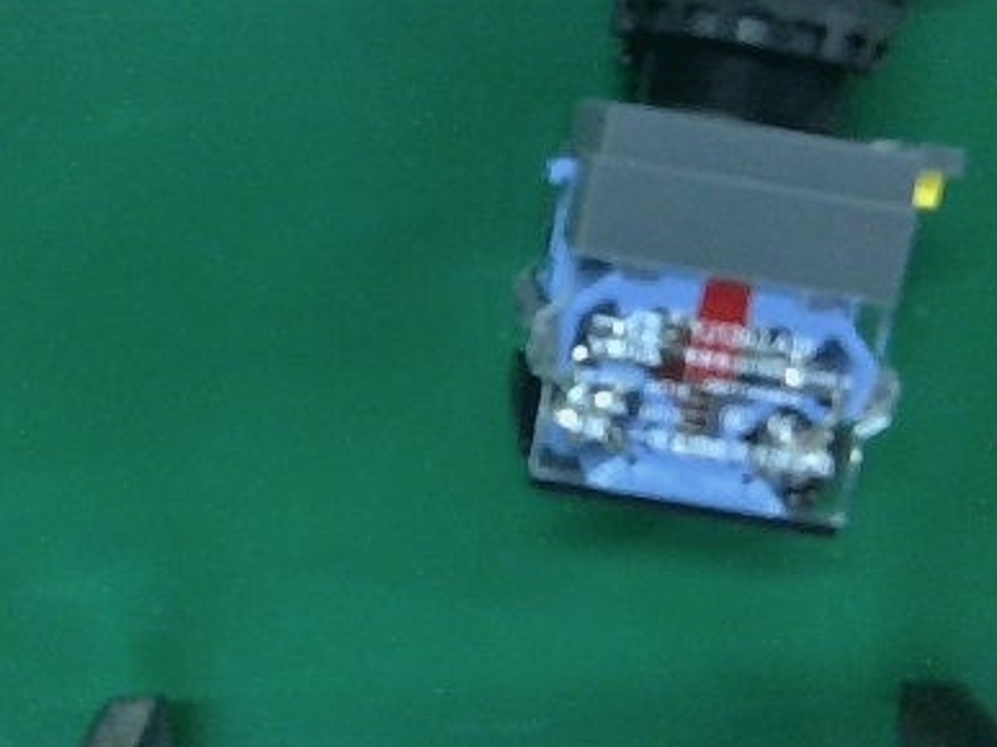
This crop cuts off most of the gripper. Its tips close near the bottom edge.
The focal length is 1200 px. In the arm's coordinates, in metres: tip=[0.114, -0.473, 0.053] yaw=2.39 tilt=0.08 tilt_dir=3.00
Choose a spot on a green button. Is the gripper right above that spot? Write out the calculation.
Green button: pixel (743, 315)
Spot straight below the gripper: (526, 717)
Gap right in the image ~ 0.018 m
Gap up in the image ~ 0.057 m
Image right, in the arm's axes = (cos(yaw), sin(yaw)) = (cos(2.39), sin(2.39)) = (-0.731, 0.683)
Image up, in the arm's axes = (-sin(yaw), cos(yaw)) = (-0.683, -0.731)
Move = gap right * image right + gap up * image up = 0.018 * (-0.731, 0.683) + 0.057 * (-0.683, -0.731) = (-0.052, -0.029) m
Goal = tip + move = (0.114, -0.473) + (-0.052, -0.029) = (0.062, -0.502) m
Distance to move = sqrt((-0.052)**2 + (-0.029)**2) = 0.060 m
Lined up (within 0.02 m)? 0.060 >= 0.02, so no
